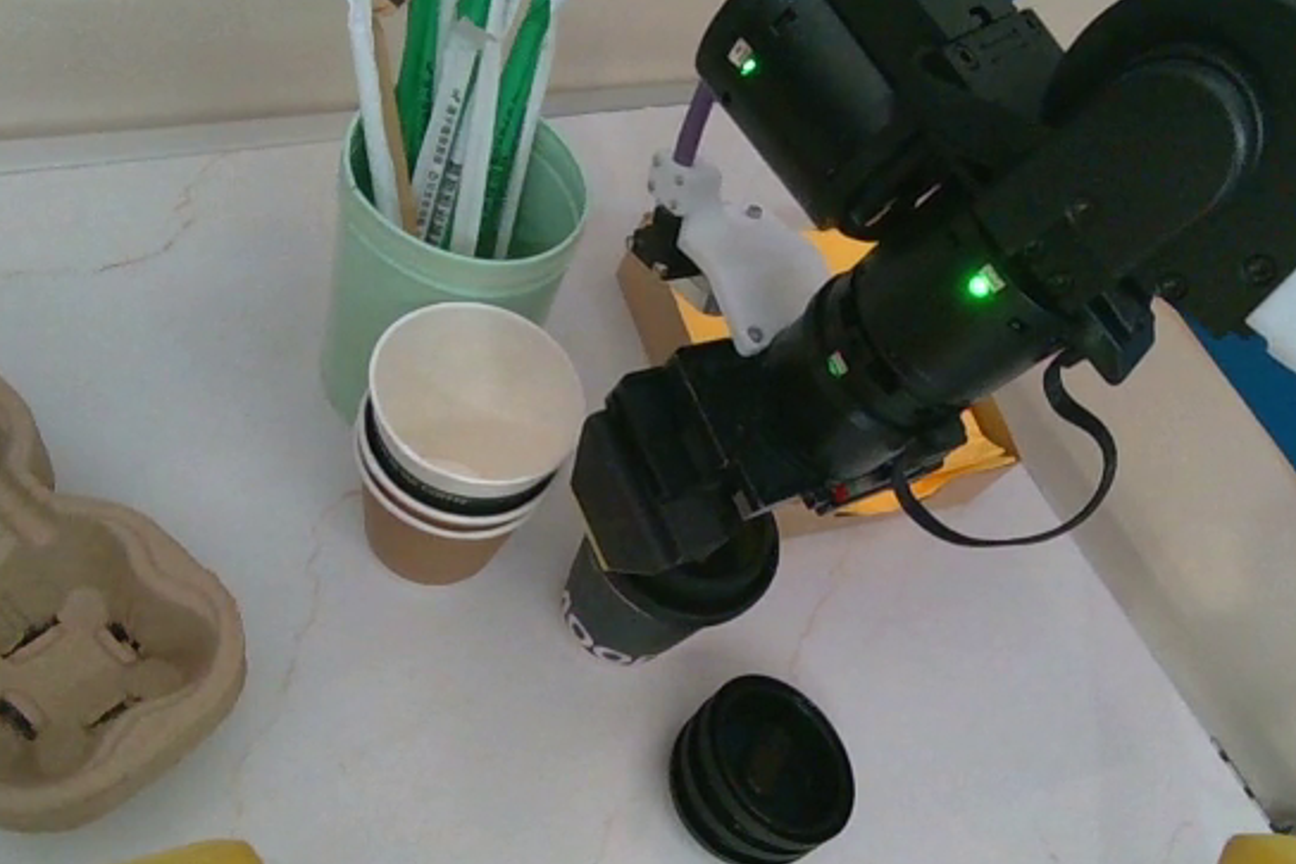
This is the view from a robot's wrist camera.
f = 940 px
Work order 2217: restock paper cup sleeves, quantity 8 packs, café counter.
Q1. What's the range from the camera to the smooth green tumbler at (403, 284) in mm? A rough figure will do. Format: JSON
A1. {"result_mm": 391}

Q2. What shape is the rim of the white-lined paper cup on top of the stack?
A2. Round

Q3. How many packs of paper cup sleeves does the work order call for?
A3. 8 packs

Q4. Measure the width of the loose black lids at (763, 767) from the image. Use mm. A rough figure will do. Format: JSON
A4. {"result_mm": 91}

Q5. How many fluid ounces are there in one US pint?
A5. There are 16 US fluid ounces in one US pint.

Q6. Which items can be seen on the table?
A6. Paper cups, black lids, green container, wrapped sticks or straws, pulp carrier, cardboard box

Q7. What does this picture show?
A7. A black robot arm reaches over a pale table holding paper cups, black lids, a container of wrapped straws and a cardboard carrier.

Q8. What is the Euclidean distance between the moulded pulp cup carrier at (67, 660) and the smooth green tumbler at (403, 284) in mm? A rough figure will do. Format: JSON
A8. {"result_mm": 199}

